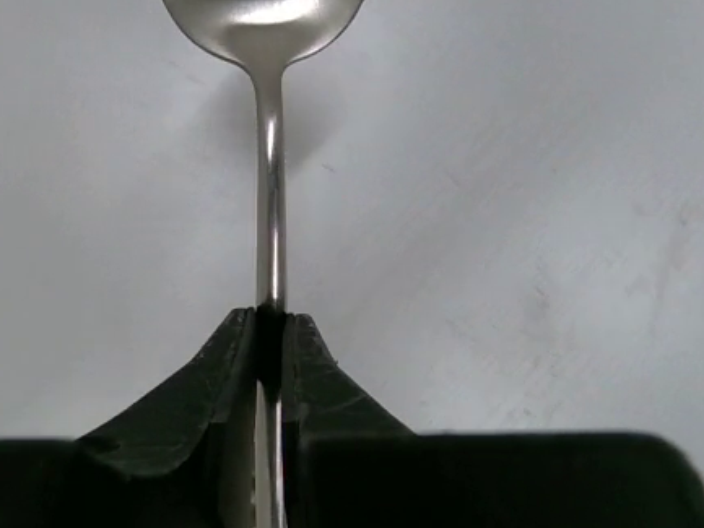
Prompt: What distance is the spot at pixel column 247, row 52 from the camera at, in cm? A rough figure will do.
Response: It's roughly 14 cm from the lens.

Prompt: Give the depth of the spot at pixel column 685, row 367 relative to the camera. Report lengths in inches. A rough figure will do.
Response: Estimated at 10 in.

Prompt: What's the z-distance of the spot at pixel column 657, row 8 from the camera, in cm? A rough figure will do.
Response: About 24 cm.

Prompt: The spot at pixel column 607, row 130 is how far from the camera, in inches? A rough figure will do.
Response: Close to 9 in.

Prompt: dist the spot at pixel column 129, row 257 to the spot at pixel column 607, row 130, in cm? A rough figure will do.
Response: 18 cm or so.

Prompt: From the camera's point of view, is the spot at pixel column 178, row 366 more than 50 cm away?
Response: no

